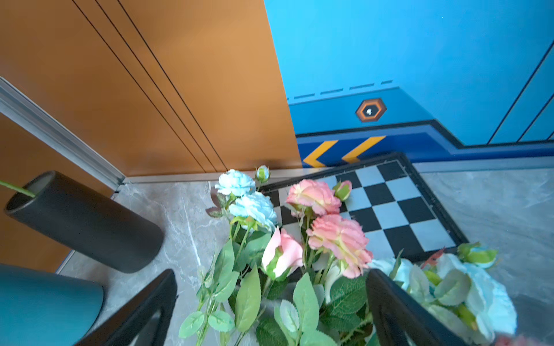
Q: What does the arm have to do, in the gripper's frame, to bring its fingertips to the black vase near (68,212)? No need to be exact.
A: Left: 29 centimetres; down: 9 centimetres; forward: 16 centimetres
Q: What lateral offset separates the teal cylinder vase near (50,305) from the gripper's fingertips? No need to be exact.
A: Left: 34 centimetres
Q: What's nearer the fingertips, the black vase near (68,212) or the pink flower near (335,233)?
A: The pink flower
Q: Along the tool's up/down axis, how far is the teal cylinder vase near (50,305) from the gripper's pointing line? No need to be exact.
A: Down: 22 centimetres
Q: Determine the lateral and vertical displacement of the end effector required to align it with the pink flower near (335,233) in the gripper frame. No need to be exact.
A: Right: 7 centimetres; down: 8 centimetres
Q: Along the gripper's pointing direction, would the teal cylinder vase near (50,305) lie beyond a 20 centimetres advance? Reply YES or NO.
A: NO
